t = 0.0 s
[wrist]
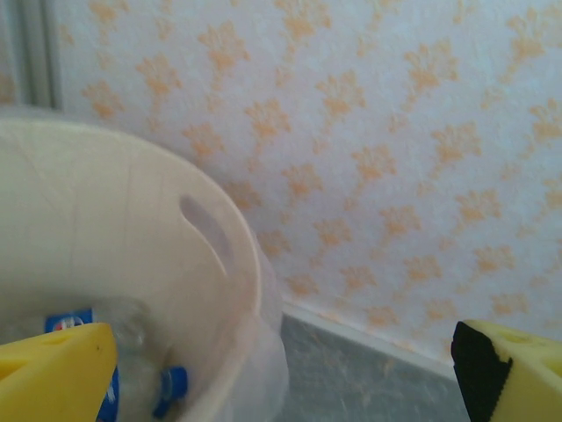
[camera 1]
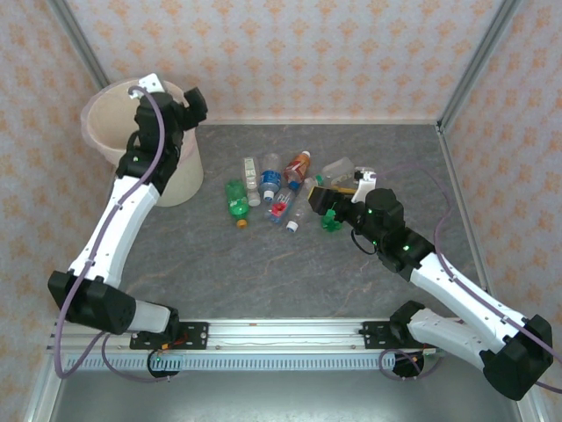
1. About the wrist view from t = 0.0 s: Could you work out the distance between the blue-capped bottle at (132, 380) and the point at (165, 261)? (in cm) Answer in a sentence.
The distance separating the blue-capped bottle at (132, 380) and the point at (165, 261) is roughly 14 cm.
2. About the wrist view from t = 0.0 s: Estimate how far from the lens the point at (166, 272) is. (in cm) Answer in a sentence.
The image puts the point at (166, 272) at a depth of 34 cm.
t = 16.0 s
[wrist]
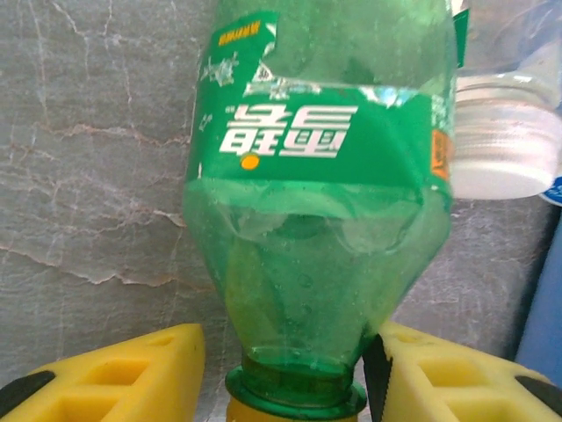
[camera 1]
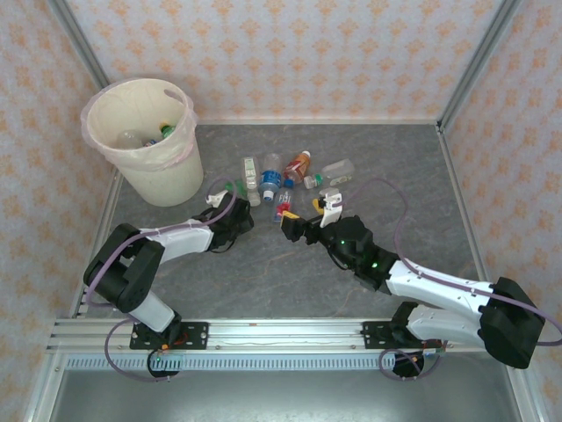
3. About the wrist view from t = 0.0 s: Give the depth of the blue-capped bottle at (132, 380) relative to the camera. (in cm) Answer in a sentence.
The distance from the camera to the blue-capped bottle at (132, 380) is 36 cm.
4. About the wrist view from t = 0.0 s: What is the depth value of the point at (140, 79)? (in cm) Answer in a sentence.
From the lens, the point at (140, 79) is about 43 cm away.
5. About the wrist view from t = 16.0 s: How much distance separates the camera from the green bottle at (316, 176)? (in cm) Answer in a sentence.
Looking through the camera, the green bottle at (316, 176) is about 6 cm away.
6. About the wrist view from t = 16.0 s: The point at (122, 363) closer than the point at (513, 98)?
Yes
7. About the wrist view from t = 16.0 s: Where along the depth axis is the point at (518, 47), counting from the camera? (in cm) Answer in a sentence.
The image puts the point at (518, 47) at a depth of 10 cm.
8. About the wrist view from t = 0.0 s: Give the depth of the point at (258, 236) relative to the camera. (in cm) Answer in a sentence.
The point at (258, 236) has a depth from the camera of 54 cm.
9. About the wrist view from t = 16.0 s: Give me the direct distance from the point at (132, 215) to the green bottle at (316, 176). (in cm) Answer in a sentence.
The point at (132, 215) and the green bottle at (316, 176) sit about 6 cm from each other.
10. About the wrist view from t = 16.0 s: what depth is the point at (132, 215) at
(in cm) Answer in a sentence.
Seen from the camera, the point at (132, 215) lies at a depth of 10 cm.
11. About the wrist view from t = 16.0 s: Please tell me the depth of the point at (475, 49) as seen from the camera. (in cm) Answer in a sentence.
The point at (475, 49) lies at roughly 10 cm from the camera.
